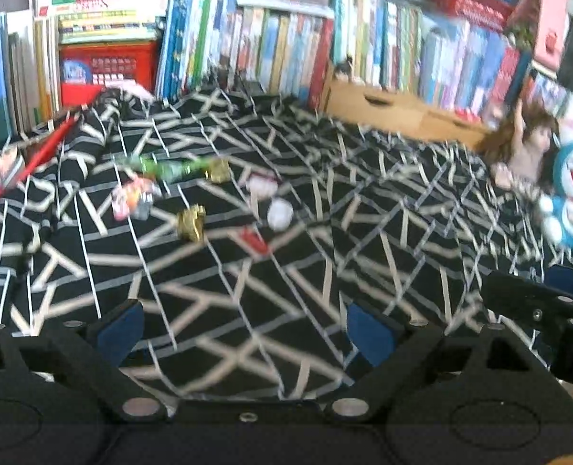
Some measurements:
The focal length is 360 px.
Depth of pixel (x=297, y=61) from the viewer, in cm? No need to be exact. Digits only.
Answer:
73
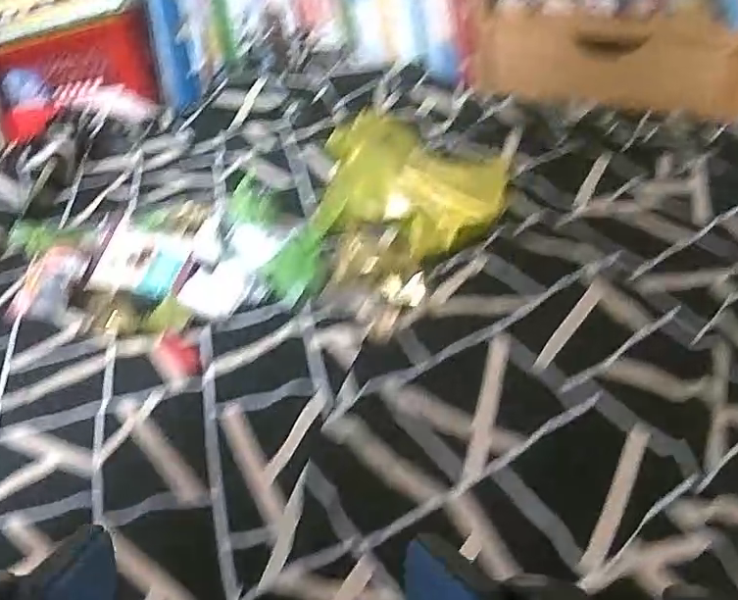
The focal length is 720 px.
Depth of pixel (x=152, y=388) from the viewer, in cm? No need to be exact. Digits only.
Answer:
46
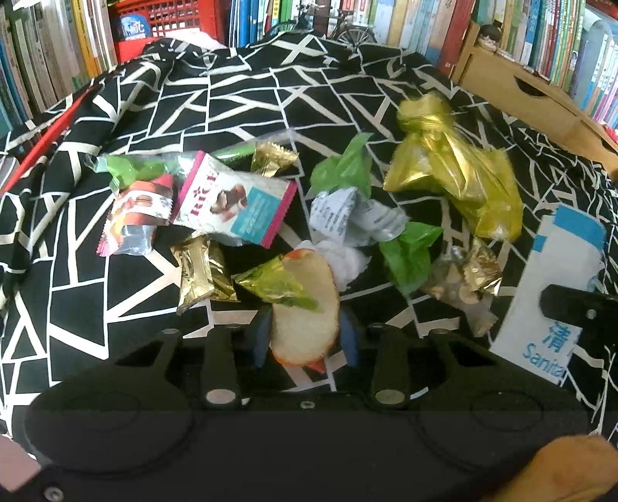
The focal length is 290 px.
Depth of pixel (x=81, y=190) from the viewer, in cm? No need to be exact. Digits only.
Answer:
23
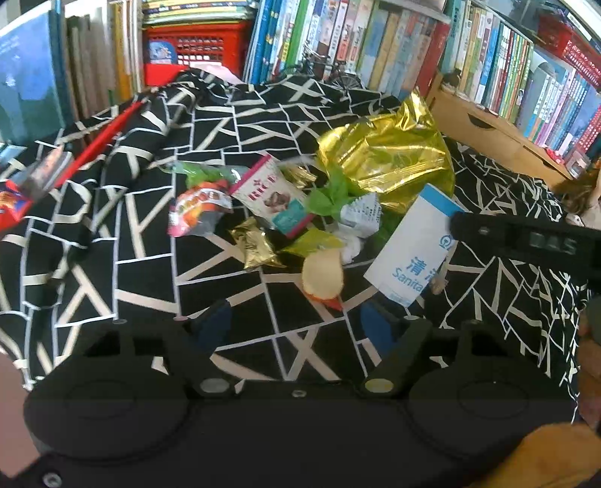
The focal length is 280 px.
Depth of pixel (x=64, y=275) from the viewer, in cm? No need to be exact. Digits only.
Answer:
22
